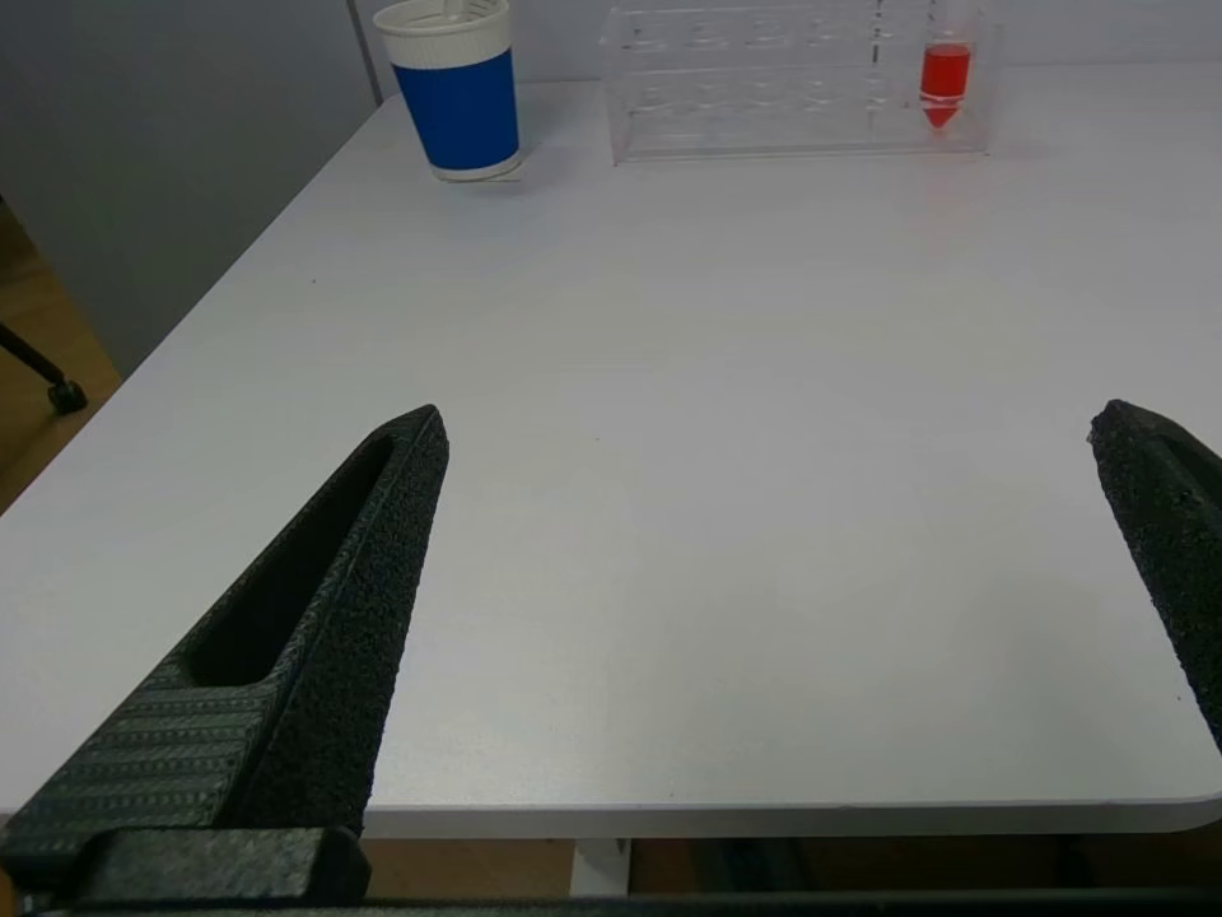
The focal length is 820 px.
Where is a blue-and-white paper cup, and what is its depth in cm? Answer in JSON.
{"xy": [448, 46], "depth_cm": 46.3}
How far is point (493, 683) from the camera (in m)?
0.242
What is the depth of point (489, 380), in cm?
35.4
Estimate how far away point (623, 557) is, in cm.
27.6
